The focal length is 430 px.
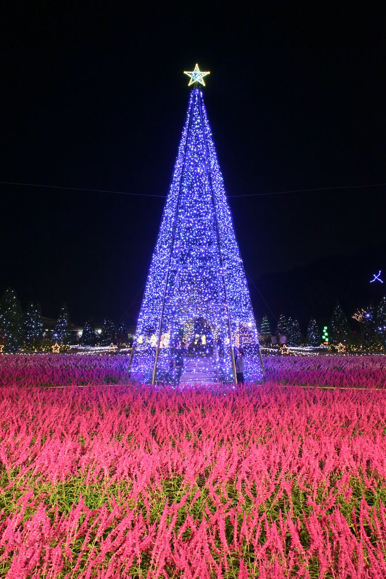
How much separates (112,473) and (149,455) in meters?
0.45

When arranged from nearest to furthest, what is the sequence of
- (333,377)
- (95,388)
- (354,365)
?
(95,388) → (333,377) → (354,365)

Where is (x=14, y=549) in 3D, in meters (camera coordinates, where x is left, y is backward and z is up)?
(1.17, -2.82, -1.70)

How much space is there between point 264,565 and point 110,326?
199 ft

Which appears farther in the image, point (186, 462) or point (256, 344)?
point (256, 344)

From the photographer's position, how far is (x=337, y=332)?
133ft

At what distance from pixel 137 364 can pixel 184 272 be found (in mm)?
3528

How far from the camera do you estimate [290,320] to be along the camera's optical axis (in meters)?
53.5

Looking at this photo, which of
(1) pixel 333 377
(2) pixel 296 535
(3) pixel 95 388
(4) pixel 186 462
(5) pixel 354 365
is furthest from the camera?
(5) pixel 354 365

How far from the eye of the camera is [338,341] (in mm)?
39409

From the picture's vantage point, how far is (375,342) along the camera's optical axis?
32.2 meters

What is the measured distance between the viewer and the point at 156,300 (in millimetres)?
11320

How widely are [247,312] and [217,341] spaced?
111 inches

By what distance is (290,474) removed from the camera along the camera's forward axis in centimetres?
410

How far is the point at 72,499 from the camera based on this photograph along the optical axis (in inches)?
156

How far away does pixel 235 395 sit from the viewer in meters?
8.18

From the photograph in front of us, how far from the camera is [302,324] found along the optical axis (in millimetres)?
69965

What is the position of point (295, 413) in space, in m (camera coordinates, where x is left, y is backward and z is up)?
(-1.53, -6.43, -1.85)

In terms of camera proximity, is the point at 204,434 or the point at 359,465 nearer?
the point at 359,465

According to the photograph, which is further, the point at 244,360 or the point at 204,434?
the point at 244,360

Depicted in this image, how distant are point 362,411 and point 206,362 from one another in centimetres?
1541

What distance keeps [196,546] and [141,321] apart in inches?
360

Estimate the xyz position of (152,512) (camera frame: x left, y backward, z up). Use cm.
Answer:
(35, -364, -189)
